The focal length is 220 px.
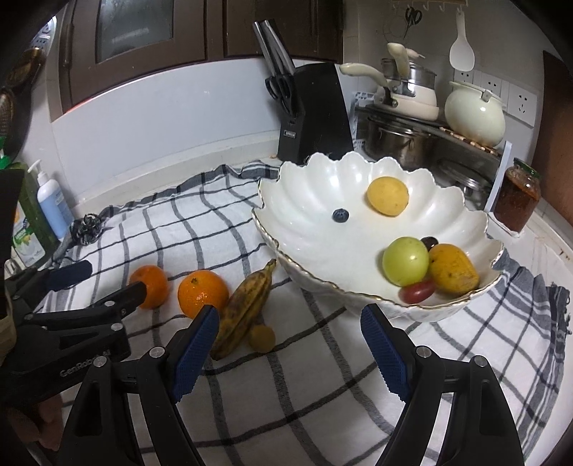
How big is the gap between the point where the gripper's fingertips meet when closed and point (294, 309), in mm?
72

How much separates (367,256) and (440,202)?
15.8cm

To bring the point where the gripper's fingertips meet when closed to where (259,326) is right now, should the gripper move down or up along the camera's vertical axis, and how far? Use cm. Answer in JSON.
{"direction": "down", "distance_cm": 2.7}

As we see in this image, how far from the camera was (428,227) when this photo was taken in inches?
10.72

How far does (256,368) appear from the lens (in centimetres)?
15.5

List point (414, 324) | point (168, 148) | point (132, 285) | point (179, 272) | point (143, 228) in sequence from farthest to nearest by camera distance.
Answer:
point (168, 148) > point (143, 228) > point (179, 272) > point (414, 324) > point (132, 285)

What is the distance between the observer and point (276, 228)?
225 mm

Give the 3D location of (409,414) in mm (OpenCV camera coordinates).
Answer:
(35, 49, 43)

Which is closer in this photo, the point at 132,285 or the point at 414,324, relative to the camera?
the point at 132,285

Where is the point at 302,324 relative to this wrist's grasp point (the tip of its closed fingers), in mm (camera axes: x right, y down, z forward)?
(10, 32, 57)

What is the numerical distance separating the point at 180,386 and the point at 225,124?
48.8 centimetres

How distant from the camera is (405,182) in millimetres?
304

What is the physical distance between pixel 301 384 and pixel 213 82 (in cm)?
51.1

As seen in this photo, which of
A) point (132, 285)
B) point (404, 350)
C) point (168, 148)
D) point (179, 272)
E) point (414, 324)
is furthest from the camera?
point (168, 148)

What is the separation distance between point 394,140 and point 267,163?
0.301 meters

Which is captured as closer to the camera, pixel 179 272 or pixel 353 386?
pixel 353 386

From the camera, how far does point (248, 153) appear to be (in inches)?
18.55

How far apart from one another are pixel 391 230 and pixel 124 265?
1.198 ft

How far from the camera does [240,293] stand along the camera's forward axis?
18.2 centimetres

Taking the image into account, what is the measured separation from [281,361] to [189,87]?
484 mm

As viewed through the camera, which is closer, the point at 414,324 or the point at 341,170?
the point at 414,324

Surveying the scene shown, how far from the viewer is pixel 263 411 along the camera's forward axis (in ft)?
0.420

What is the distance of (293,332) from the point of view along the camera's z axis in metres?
0.180

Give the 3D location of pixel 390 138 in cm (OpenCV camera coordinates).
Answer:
(23.6, -25.1, 43.5)

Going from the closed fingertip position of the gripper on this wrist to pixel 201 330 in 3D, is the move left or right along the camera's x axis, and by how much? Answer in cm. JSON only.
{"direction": "left", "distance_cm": 4.1}

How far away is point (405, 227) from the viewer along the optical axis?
0.917 ft

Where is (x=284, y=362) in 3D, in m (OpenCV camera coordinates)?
(-0.004, 0.093, 0.159)
